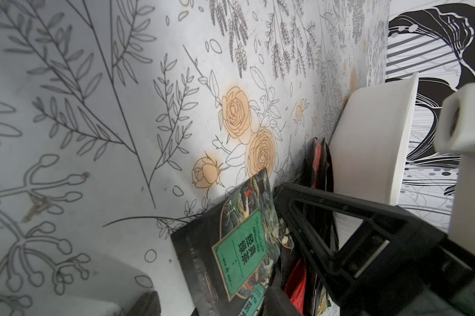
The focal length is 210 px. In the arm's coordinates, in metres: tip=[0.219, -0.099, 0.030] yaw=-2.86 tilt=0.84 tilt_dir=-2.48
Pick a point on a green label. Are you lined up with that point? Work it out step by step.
Green label: at (240, 251)
Where the gripper would land if lowered vertically: (180, 277)
Offset right in the image ≈ 0.047 m
Offset up in the image ≈ -0.002 m
Image right, in the arm's axes = (cos(yaw), sin(yaw)) = (cos(-2.86), sin(-2.86)) = (-0.961, -0.278)
Image up, in the arm's axes = (-sin(yaw), cos(yaw)) = (0.278, -0.961)
Move = offset right × image right + offset up × image up = 0.047 × (-0.961, -0.278) + (-0.002) × (0.278, -0.961) = (-0.046, -0.011) m
Goal = tip + move = (0.219, -0.099) + (-0.046, -0.011) = (0.173, -0.110) m
Distance to move = √((-0.046)² + (-0.011)²) = 0.047 m
Lined up (within 0.02 m)? 0.047 ≥ 0.02, so no
